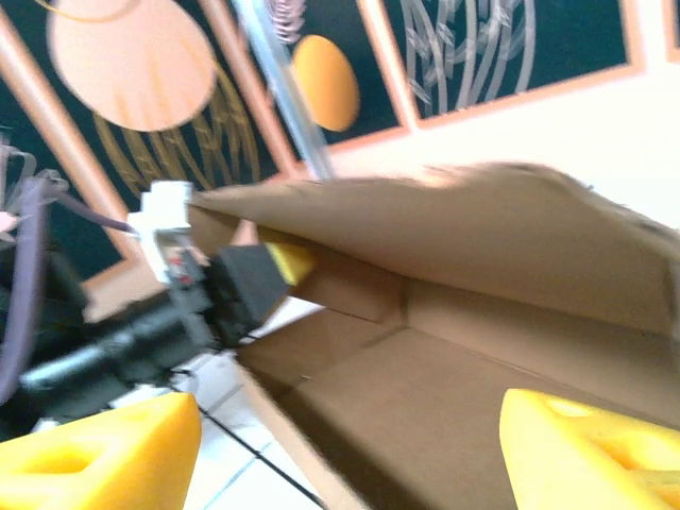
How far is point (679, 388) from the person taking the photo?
0.698ft

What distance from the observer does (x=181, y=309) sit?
263 mm

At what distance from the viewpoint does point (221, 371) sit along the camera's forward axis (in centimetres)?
45.9

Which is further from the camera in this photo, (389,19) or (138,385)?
(389,19)

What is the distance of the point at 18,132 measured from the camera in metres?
0.598

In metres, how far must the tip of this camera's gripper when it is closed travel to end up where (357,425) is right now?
0.194

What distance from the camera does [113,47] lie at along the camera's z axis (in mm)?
675

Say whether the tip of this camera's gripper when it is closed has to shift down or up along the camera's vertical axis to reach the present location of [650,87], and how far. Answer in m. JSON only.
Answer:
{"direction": "up", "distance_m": 0.230}

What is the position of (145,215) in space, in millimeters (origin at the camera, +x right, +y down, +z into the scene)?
(-139, -32, 299)

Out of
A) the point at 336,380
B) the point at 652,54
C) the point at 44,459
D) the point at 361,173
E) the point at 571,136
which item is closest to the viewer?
the point at 44,459

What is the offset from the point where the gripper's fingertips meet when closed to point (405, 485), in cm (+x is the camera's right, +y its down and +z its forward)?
(3.3, 8.6, 12.9)

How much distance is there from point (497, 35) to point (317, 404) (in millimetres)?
528

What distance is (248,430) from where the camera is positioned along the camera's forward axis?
352 millimetres

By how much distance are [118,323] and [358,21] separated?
0.624 m

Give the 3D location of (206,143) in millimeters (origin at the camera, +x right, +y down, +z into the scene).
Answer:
(-247, -214, 775)

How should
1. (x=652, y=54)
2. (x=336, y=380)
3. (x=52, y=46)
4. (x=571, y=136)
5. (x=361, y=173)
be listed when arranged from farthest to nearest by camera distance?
(x=361, y=173)
(x=52, y=46)
(x=571, y=136)
(x=652, y=54)
(x=336, y=380)

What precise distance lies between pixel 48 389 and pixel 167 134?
0.573 meters

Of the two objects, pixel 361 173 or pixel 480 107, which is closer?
pixel 480 107

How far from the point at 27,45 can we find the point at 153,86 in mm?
174

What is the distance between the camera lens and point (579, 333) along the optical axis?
250 mm

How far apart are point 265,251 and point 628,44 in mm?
477

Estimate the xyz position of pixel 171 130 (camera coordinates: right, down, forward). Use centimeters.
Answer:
(-29.6, -22.8, 73.5)

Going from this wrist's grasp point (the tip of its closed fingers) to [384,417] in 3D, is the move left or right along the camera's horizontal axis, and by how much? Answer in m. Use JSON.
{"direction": "right", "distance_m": 0.027}

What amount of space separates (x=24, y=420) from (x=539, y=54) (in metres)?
0.642

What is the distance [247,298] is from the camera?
287mm

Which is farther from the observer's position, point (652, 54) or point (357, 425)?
point (652, 54)

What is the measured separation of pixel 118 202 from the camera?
68.1cm
